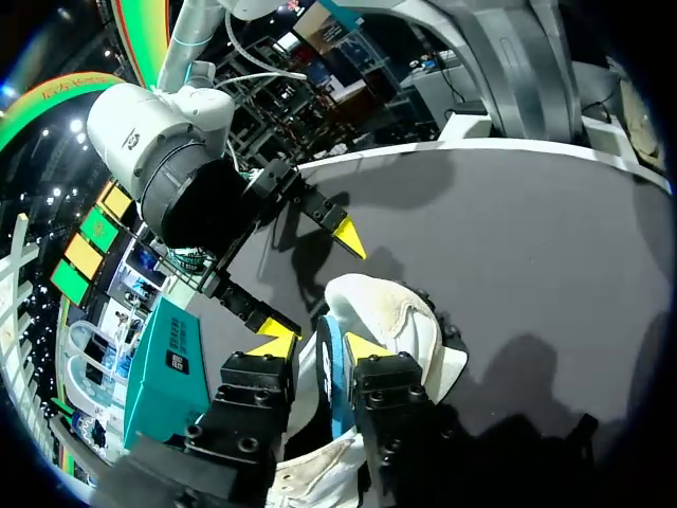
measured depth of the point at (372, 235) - 31.0 cm
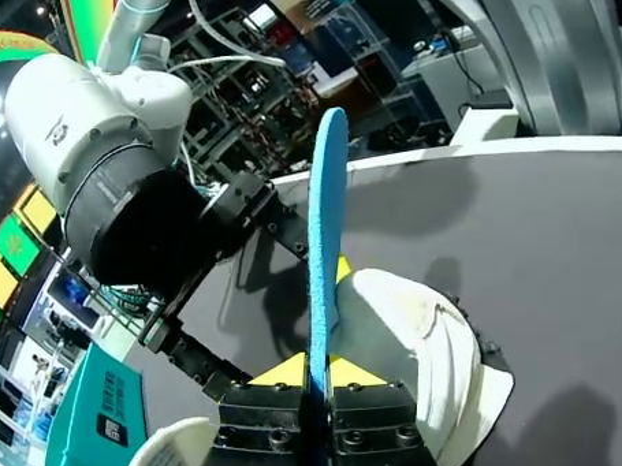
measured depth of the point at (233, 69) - 211.5 cm
